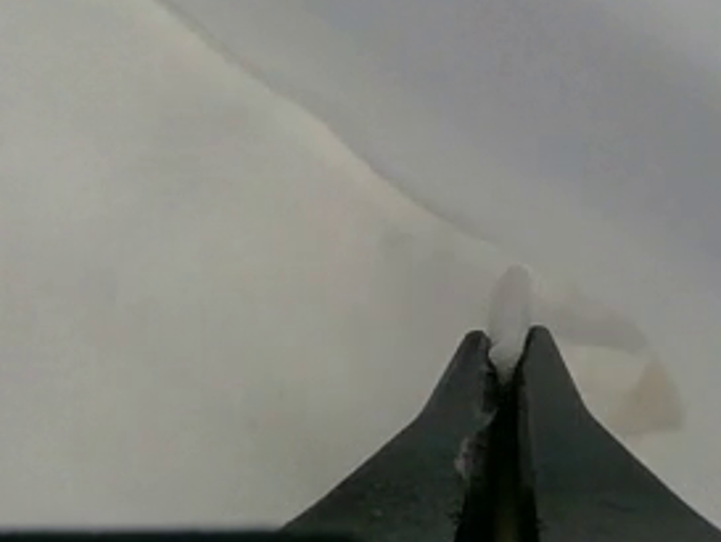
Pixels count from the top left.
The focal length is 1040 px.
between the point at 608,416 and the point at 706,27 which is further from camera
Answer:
The point at 706,27
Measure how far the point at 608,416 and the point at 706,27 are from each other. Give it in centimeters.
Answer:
13.1 centimeters
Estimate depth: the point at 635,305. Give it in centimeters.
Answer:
27.1 centimeters
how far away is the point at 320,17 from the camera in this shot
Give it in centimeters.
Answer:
30.6 centimeters
